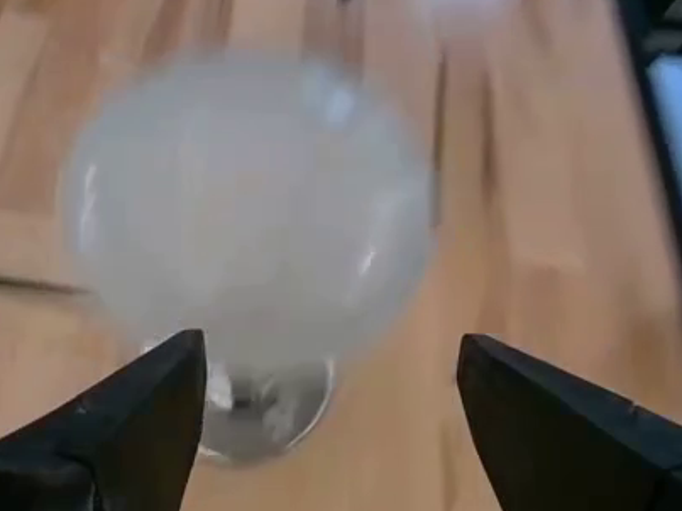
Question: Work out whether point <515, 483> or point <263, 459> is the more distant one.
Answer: Point <263, 459> is the more distant one.

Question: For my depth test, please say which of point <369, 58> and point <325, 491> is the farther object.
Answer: Point <369, 58> is further away.

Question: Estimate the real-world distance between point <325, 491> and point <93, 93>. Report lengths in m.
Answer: Somewhere around 0.292 m.

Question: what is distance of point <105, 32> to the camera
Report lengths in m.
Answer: About 0.382 m.

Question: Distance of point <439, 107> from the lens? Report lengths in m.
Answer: The depth is 0.394 m.

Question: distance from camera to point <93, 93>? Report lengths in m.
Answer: The depth is 0.356 m.

